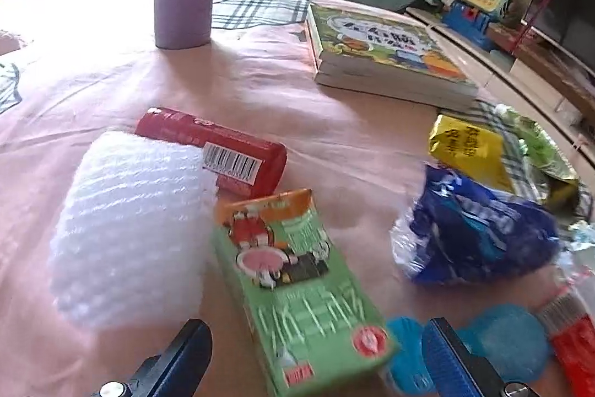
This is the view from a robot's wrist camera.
Nudge the blue wrapper near column 472, row 230 a little rightward in the picture: are the red tube near column 219, row 150 and the blue wrapper near column 472, row 230 then further apart or closer together?
Further apart
If y coordinates were measured upward from the bottom edge of the photo, which of the teal scrubber near column 506, row 341 or the red tube near column 219, row 150 would have the larger y?
The red tube
To slide the teal scrubber near column 506, row 341 horizontally in the image until it touches the red tube near column 219, row 150, which way does the teal scrubber near column 506, row 341 move, left or right?
Left
